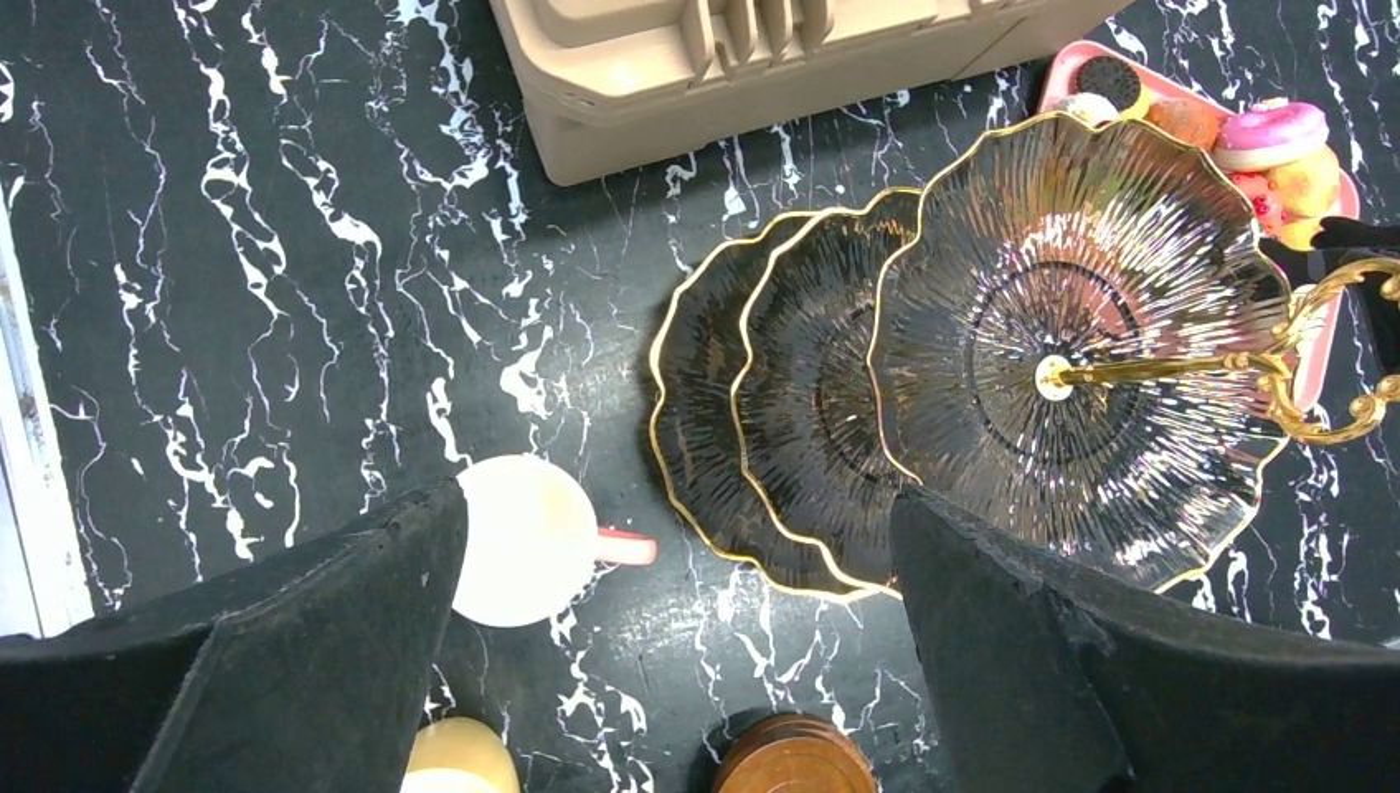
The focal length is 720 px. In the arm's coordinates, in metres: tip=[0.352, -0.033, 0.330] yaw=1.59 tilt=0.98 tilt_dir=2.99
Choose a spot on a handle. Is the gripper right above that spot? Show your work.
Handle: at (624, 549)
Where the gripper would land: (567, 469)
Offset right in the picture ≈ 0.024 m
Offset up in the picture ≈ -0.040 m
Picture right, in the arm's axes = (cos(yaw), sin(yaw)) = (cos(1.59), sin(1.59)) = (-0.019, 1.000)
Picture up, in the arm's axes = (-sin(yaw), cos(yaw)) = (-1.000, -0.019)
Move = offset right × picture right + offset up × picture up = 0.024 × (-0.019, 1.000) + (-0.040) × (-1.000, -0.019) = (0.040, 0.025) m
Goal = tip + move = (0.352, -0.033) + (0.040, 0.025) = (0.392, -0.008) m
Distance to move = √(0.040² + 0.025²) = 0.047 m
Lined up (within 0.02 m)? 0.047 ≥ 0.02, so no
